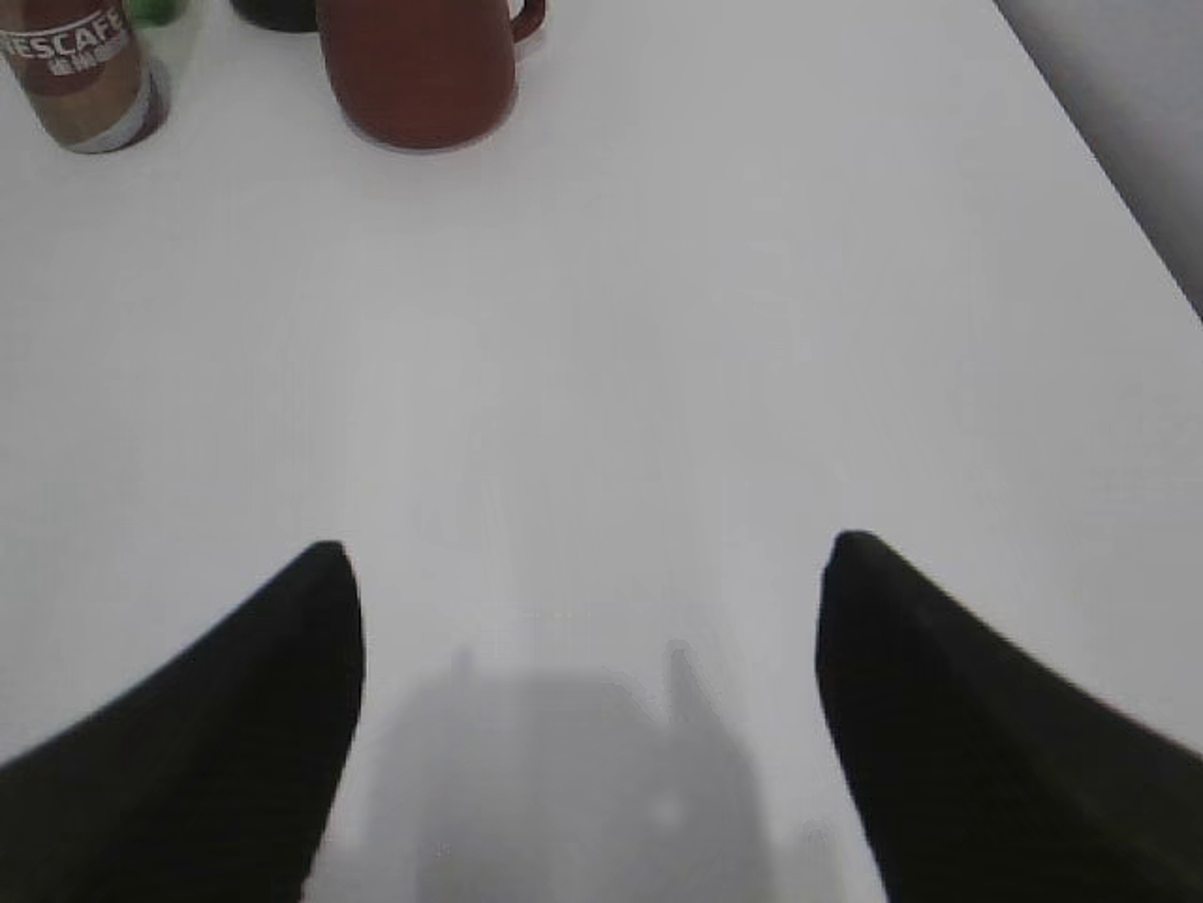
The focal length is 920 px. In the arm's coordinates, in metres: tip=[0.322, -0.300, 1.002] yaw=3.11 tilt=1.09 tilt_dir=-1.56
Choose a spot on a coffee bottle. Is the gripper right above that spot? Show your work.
Coffee bottle: at (83, 76)
Going straight down, the gripper lands at: (629, 864)
Offset right in the picture ≈ -0.185 m
Offset up in the picture ≈ 0.250 m
Picture right, in the arm's axes = (cos(yaw), sin(yaw)) = (cos(3.11), sin(3.11)) = (-1.000, 0.032)
Picture up, in the arm's axes = (-sin(yaw), cos(yaw)) = (-0.032, -1.000)
Move = offset right * picture right + offset up * picture up = -0.185 * (-1.000, 0.032) + 0.250 * (-0.032, -1.000) = (0.177, -0.256) m
New position = tip + move = (0.322, -0.300) + (0.177, -0.256) = (0.499, -0.556) m
Distance to move = sqrt(0.177^2 + (-0.256)^2) = 0.311 m
Lined up (within 0.02 m)? 0.311 >= 0.02, so no
